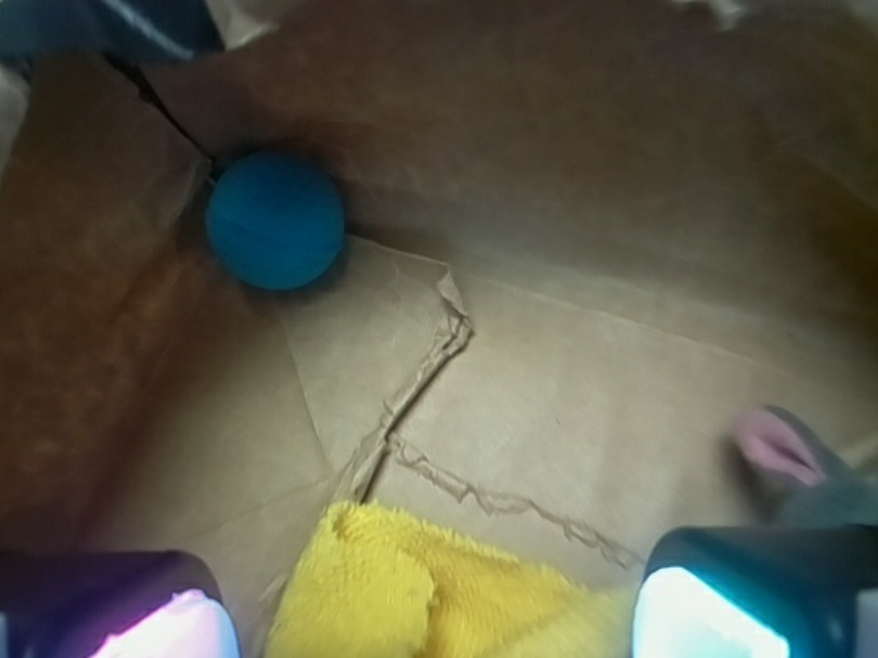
i need the depth for the yellow cloth at pixel (x=432, y=645)
Answer in cm. Reply in plain English. The yellow cloth at pixel (x=432, y=645) sits 9.8 cm from the camera.
i need the depth for the blue ball at pixel (x=277, y=222)
Answer in cm. Reply in plain English. The blue ball at pixel (x=277, y=222) sits 14.9 cm from the camera.
8.1 cm of clearance, enough for the blue ball at pixel (x=277, y=222)? Yes.
